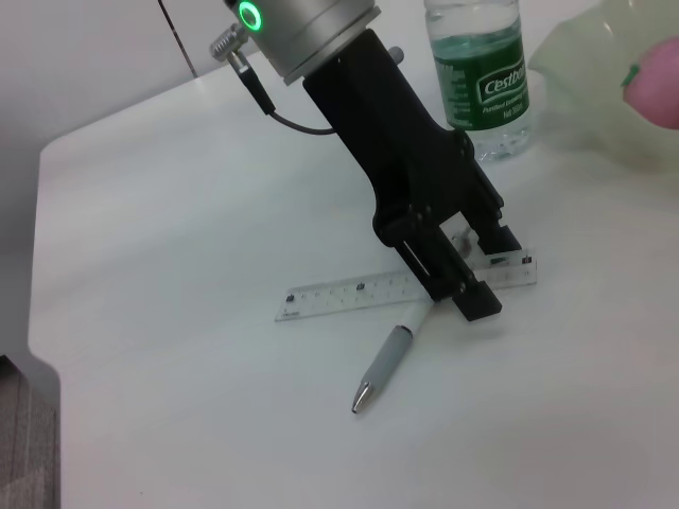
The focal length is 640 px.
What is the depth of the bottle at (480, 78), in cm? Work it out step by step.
Real span ≈ 5.8 cm
Edges: (440, 83), (526, 73)
Span in the image = √((526 - 440)² + (83 - 73)²) = 87 px
Depth = focal length × real span / span in the image = 640 × 5.8 / 87 = 42.7 cm
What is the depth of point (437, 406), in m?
0.320
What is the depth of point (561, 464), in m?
0.278
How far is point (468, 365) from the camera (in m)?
0.334
